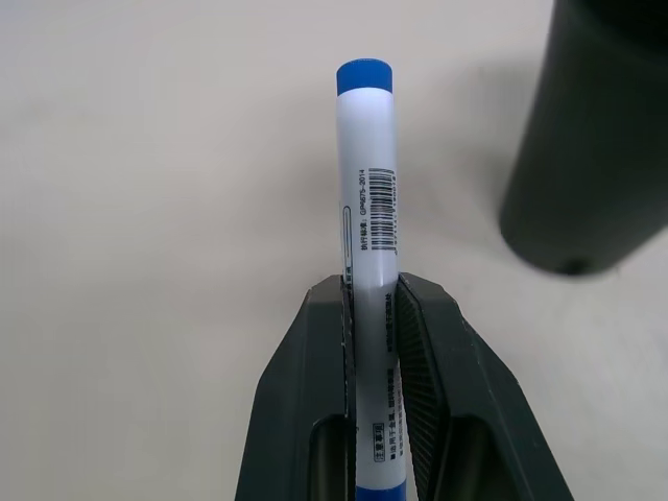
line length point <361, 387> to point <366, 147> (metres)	0.053
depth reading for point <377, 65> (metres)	0.094
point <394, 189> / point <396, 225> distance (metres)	0.008
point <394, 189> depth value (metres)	0.095
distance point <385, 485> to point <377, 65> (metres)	0.095
